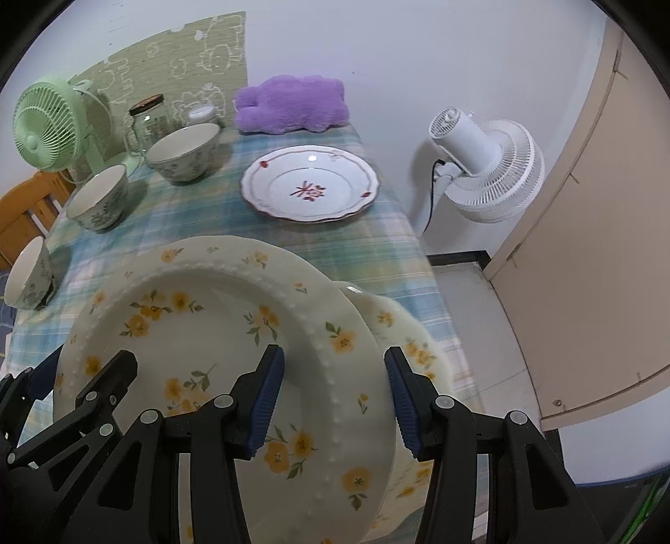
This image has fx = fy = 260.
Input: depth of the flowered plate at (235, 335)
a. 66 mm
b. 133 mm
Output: b.
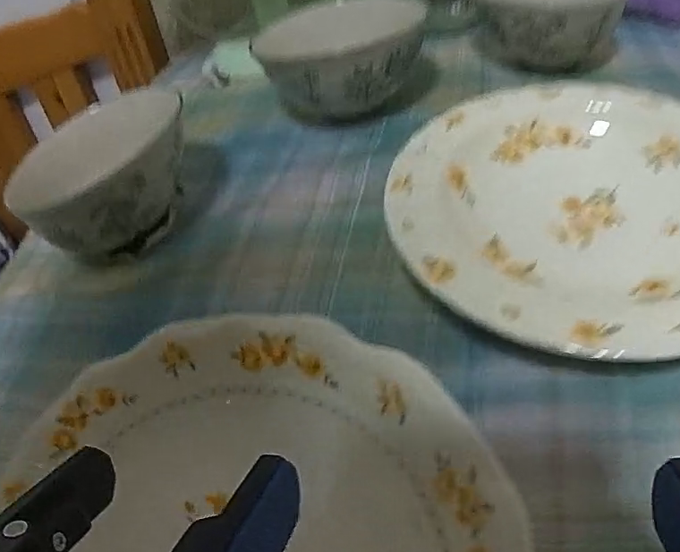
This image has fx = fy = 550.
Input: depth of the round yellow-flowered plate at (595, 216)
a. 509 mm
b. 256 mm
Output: b.
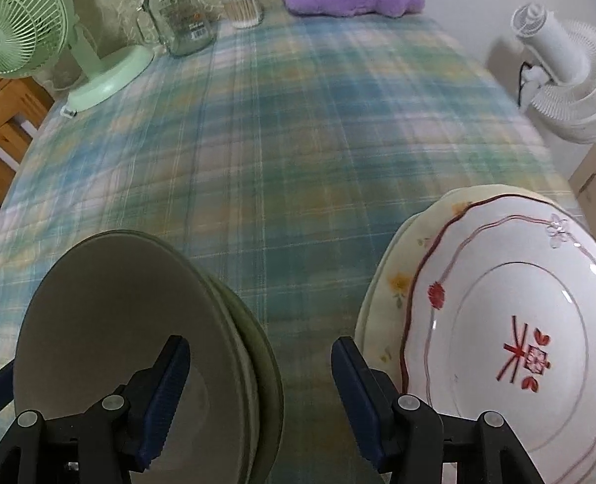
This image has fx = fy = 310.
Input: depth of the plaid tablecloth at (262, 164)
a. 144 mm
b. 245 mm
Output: b.
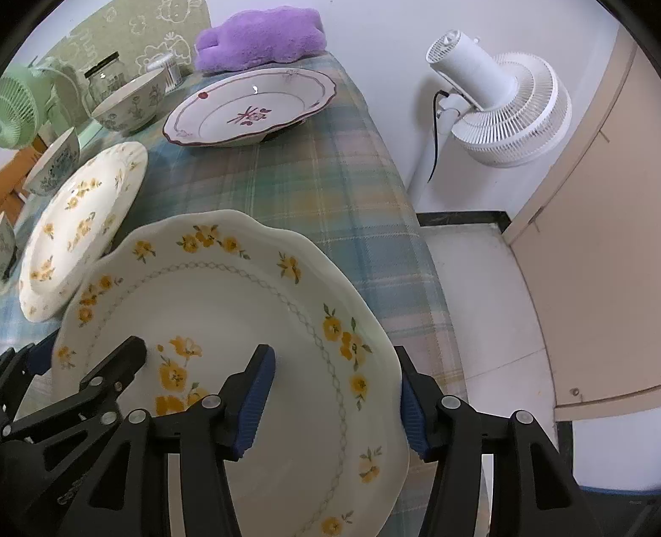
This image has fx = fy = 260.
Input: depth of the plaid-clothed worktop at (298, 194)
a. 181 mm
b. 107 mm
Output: a.
